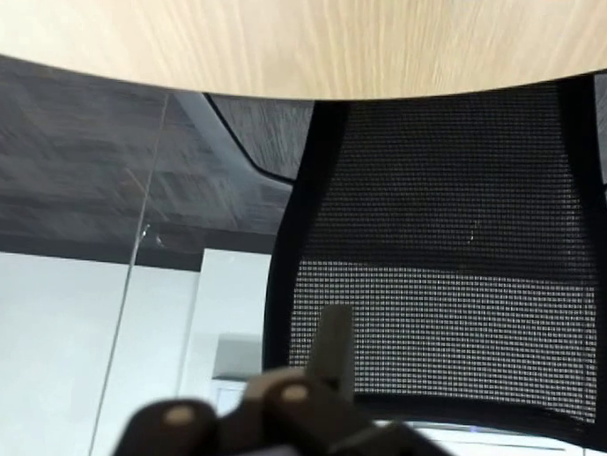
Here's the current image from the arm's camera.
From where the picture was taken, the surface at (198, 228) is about 3.157m away.
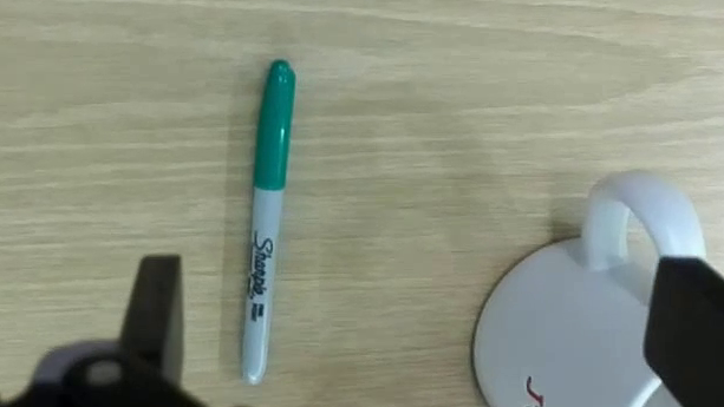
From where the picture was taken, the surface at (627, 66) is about 0.394m away.
